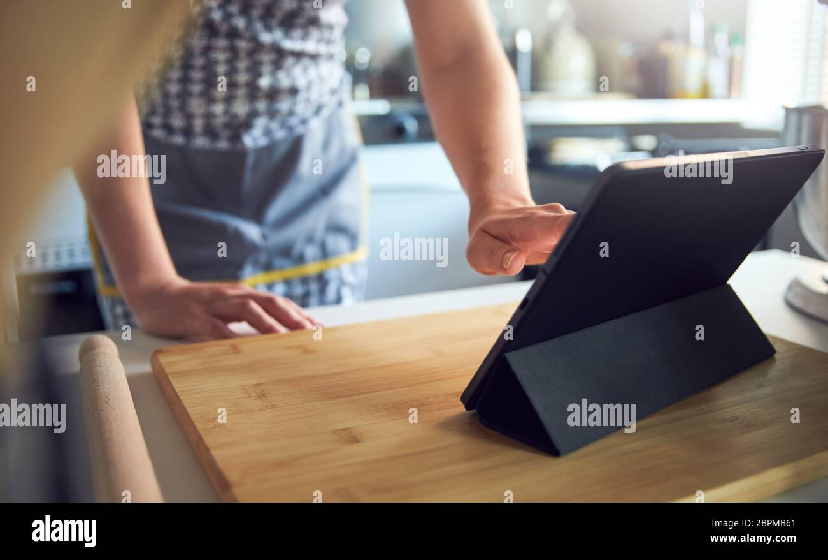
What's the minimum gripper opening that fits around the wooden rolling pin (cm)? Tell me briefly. To fit around the wooden rolling pin, the fingers should spread 4 centimeters.
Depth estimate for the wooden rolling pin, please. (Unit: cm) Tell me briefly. The depth of the wooden rolling pin is 90 centimeters.
